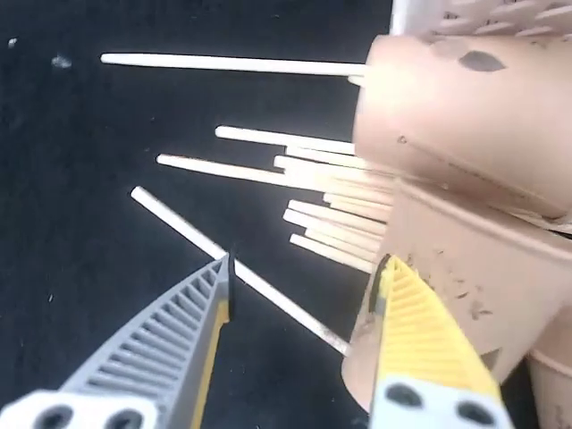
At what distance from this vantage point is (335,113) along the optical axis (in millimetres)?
214

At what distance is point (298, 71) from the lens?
218mm

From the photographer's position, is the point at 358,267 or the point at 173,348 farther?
the point at 358,267

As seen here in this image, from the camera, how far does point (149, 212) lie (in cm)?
21.1

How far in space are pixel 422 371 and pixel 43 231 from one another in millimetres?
203

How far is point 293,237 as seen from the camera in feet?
0.674

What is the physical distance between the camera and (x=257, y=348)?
0.200 metres

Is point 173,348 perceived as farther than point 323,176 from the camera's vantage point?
No

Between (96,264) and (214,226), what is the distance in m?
0.064

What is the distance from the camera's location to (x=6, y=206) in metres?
0.215

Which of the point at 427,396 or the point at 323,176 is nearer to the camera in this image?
the point at 427,396

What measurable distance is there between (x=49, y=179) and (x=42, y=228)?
0.026 meters

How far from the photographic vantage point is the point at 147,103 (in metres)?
0.220

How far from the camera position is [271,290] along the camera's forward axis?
20.3cm

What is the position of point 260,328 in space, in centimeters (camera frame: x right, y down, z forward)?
(-1.3, 5.6, 20.1)

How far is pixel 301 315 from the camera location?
0.659 ft

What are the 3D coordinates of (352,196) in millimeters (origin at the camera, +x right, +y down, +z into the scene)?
(33, -10, 204)

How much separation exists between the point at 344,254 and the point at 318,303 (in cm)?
2.8

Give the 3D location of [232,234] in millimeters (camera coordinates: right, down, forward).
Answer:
(-28, 10, 208)

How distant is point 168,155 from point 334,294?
4.46 inches

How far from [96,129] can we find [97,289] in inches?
3.37
